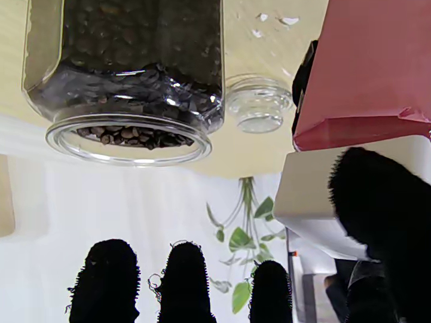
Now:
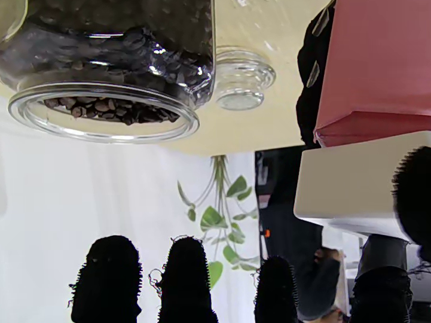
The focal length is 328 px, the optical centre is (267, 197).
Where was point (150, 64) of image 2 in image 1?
[164, 96]
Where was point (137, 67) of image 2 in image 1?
[153, 99]
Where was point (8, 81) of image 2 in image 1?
[46, 115]
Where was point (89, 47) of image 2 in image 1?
[112, 83]
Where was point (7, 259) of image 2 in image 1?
[48, 276]
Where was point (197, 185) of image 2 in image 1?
[226, 207]
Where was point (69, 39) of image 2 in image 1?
[95, 78]
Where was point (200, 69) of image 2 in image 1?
[212, 97]
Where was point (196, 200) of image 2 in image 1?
[224, 221]
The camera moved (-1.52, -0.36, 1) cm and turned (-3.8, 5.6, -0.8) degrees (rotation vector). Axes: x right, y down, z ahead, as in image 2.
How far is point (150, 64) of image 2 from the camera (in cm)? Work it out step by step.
In image 1: (164, 96)
Lens distortion: small
Corrected for the turn = (164, 96) rotated by (3.8, -5.6, 0.8) degrees = (126, 66)
Parallax in x = 126 - 150 = -24 px
Pixels from centre = 126 - 267 = -141 px
Depth = (focal length * move right - pixels from centre * move ahead) / parallax = (328 * (-1.52) - (-141) * 1) / (-24) = (-498.56 - (-141)) / (-24) = -357.56 / (-24) = 14.9 cm
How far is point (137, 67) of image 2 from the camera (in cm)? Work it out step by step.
In image 1: (153, 99)
Lens distortion: small
Corrected for the turn = (153, 99) rotated by (3.8, -5.6, 0.8) degrees = (114, 68)
Parallax in x = 114 - 137 = -23 px
Pixels from centre = 114 - 267 = -153 px
Depth = (focal length * move right - pixels from centre * move ahead) / parallax = (328 * (-1.52) - (-153) * 1) / (-23) = (-498.56 - (-153)) / (-23) = -345.56 / (-23) = 15.0 cm
